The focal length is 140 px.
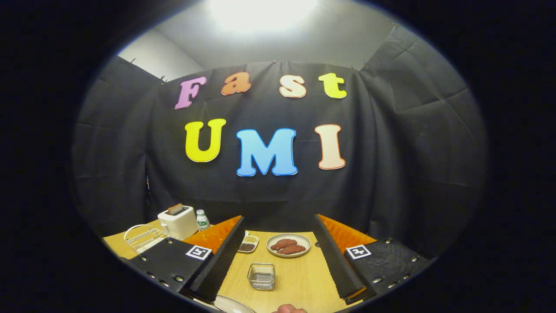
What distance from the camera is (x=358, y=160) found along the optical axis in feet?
2.58

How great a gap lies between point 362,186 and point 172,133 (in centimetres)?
132.3

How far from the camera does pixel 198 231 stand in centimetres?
60.3

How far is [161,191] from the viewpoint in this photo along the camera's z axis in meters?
0.75

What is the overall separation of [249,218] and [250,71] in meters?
1.14

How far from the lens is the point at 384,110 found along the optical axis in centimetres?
67.8

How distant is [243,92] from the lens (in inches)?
31.58

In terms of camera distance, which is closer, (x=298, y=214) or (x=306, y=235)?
(x=306, y=235)

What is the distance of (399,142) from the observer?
23.88 inches

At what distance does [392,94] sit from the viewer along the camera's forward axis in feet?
1.93

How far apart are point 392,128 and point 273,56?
3.620ft

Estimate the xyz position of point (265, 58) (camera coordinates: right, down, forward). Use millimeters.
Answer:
(-140, -985, 874)

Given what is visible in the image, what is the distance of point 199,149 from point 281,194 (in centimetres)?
59.0

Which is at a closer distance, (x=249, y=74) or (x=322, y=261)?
(x=322, y=261)

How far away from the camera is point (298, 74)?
0.83 meters

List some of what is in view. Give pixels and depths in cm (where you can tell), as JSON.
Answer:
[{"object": "white toaster", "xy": [177, 220], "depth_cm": 45.0}, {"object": "small bottle", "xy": [201, 220], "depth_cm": 51.4}, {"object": "white plate", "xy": [230, 305]}, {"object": "wooden table", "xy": [299, 283]}, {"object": "small wire basket", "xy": [261, 276]}, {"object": "white wire dish rack", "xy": [146, 236]}]

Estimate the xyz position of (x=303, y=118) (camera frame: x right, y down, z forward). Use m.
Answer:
(0.128, -0.303, 0.810)

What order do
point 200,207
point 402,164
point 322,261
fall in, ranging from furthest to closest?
1. point 200,207
2. point 402,164
3. point 322,261
